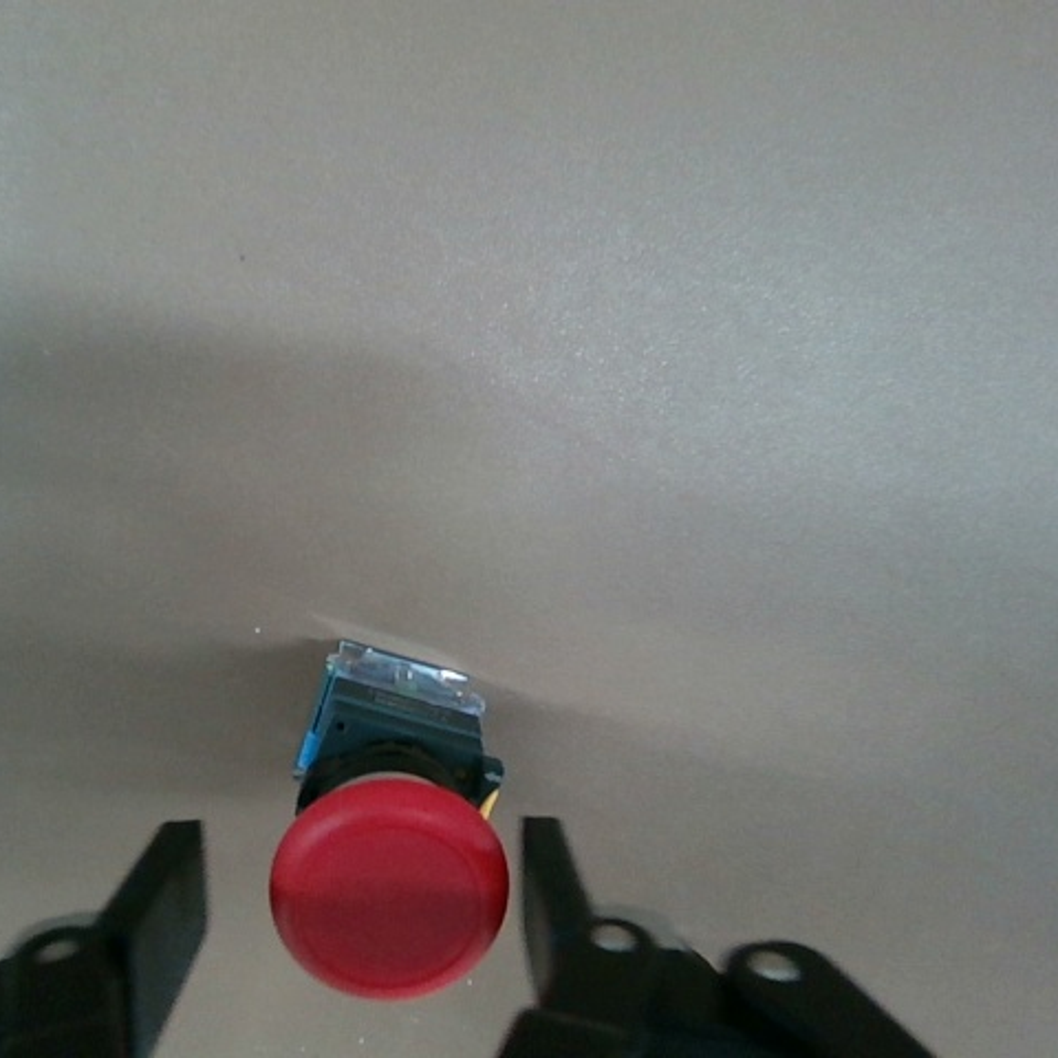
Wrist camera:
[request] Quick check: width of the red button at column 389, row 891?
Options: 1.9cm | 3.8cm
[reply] 3.8cm
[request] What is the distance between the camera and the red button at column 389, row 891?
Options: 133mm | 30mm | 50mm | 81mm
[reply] 133mm
